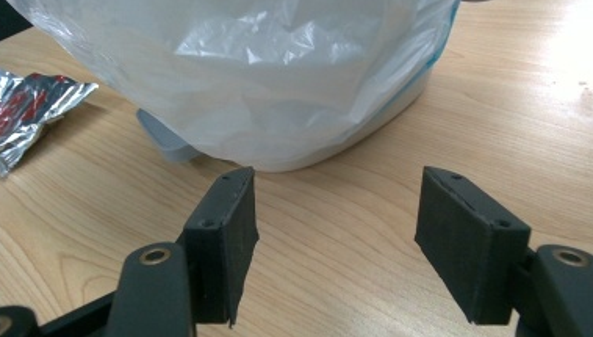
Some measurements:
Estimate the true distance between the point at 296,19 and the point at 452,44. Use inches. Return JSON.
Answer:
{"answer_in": 8.6}
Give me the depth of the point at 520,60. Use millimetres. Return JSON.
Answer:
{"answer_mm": 253}
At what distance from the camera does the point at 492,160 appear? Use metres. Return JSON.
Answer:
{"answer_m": 0.190}
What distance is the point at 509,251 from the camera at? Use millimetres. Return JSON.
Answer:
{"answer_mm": 68}
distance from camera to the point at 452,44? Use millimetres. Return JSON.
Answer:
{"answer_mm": 283}
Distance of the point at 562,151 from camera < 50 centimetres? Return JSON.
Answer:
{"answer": true}
